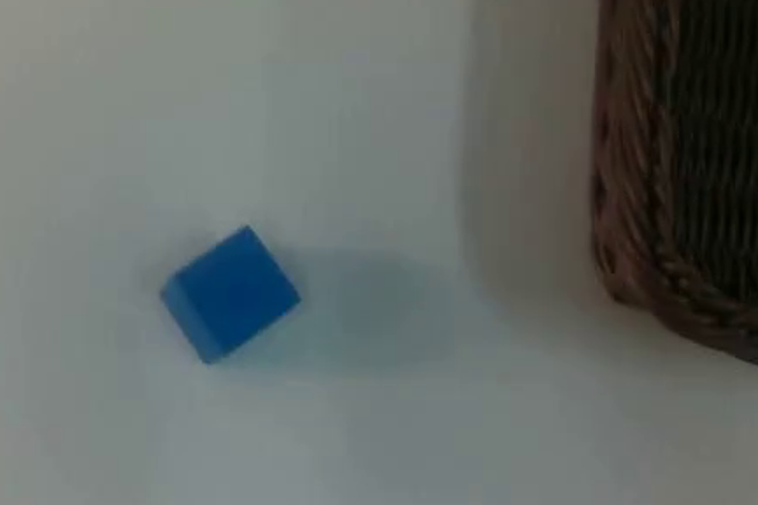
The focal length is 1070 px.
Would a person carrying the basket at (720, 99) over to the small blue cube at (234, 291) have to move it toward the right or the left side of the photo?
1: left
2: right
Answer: 1
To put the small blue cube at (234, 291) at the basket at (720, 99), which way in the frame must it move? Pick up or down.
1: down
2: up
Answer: 2
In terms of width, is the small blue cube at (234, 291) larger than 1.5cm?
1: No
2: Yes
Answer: 2
